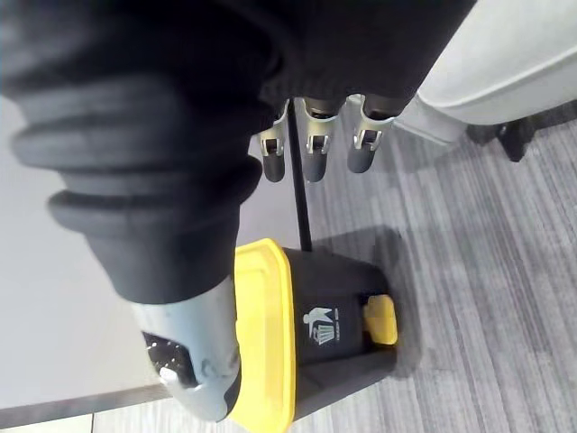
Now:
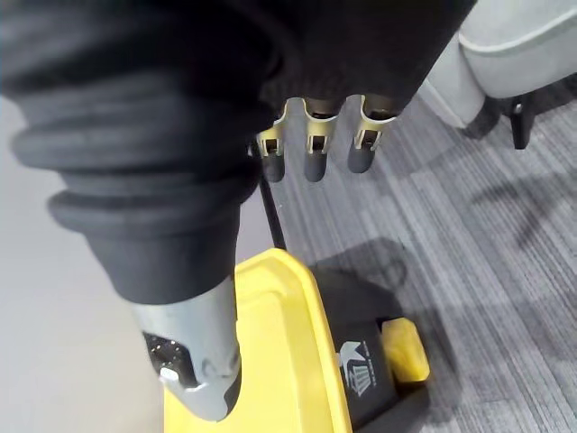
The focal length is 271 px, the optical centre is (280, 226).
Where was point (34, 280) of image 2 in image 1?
hidden
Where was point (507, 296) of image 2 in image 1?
[471, 291]
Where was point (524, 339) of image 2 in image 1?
[475, 328]
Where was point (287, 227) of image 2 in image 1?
[311, 202]
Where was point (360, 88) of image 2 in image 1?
on the gripper
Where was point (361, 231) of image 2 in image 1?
[368, 216]
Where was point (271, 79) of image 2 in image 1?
on the gripper
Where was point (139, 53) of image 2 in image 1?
on the gripper
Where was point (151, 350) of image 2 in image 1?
on the gripper
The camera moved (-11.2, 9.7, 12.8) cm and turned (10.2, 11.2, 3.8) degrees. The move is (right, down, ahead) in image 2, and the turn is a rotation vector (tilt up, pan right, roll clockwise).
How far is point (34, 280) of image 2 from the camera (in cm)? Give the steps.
Match in image 1: hidden, so can't triangulate
Depth by eye ≈ 42.9 cm
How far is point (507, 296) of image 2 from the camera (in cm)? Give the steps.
Match in image 1: (471, 291)
Lens distortion: small
Without the rotation = (471, 291) rotated by (-10.2, -11.2, -3.8) degrees = (413, 324)
Parallax in x = 413 − 507 = -94 px
Pixels from centre = 413 − 280 = 133 px
Depth = (focal length × move right − pixels from centre × move ahead) / parallax = (271 × (-11.2) − 133 × 12.8) / (-94) = (-3035.2 − 1702.4) / (-94) = -4737.6 / (-94) = 50.4 cm
